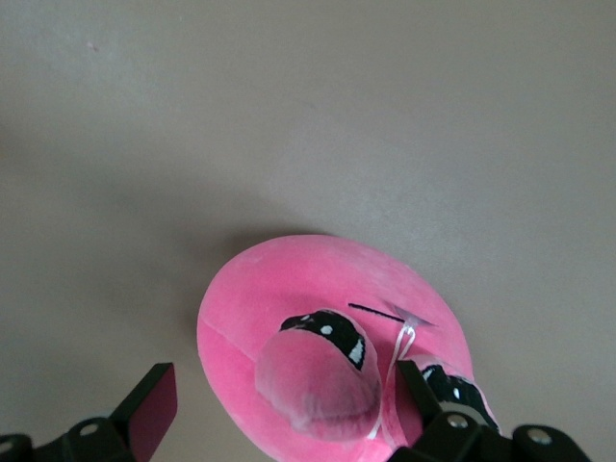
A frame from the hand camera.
Which side of the fingers is the toy @ column 318, row 318 on, and how far over?
Right 1.4 centimeters
how far forward along the gripper's axis is the toy @ column 318, row 318 relative to the finger tips
0.6 centimeters
